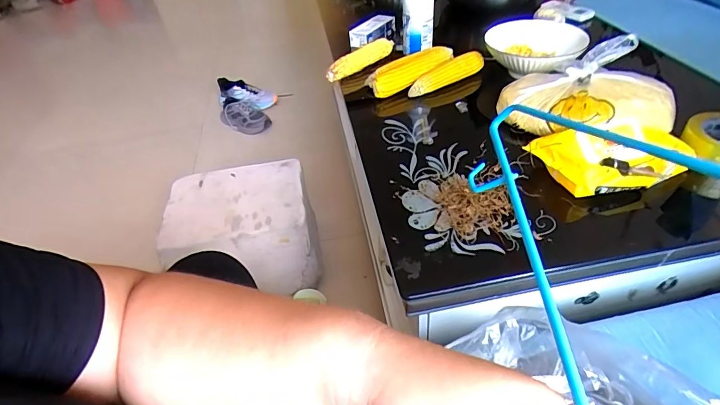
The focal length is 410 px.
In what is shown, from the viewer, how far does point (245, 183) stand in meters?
1.08

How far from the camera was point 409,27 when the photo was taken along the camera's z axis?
0.87 m

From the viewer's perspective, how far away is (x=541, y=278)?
200 mm

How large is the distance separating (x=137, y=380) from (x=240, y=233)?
686mm

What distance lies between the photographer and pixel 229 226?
920mm

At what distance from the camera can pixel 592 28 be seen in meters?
1.07

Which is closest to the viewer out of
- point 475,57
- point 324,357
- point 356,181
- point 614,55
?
point 324,357

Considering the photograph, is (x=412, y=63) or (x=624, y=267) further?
(x=412, y=63)

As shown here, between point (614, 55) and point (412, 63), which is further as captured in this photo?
point (412, 63)

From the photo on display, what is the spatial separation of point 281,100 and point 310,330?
68.62 inches

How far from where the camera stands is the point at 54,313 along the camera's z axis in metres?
0.22

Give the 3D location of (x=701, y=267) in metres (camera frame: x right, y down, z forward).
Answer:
(0.512, 0.097, 0.608)

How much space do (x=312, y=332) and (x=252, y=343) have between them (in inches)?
1.60

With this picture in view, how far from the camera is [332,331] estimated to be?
189 millimetres

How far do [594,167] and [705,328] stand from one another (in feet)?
0.76

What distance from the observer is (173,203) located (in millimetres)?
1033

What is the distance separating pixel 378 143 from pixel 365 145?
0.094 feet

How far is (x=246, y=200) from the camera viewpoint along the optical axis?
39.81 inches

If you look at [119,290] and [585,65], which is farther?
[585,65]

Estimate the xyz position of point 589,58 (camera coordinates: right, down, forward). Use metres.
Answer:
(0.391, -0.247, 0.692)

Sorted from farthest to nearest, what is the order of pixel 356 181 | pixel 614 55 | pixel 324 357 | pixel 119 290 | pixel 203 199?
pixel 356 181
pixel 203 199
pixel 614 55
pixel 119 290
pixel 324 357

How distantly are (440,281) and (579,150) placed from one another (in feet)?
0.91

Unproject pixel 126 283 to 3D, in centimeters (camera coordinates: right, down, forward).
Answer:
(-16.0, 5.6, 27.9)
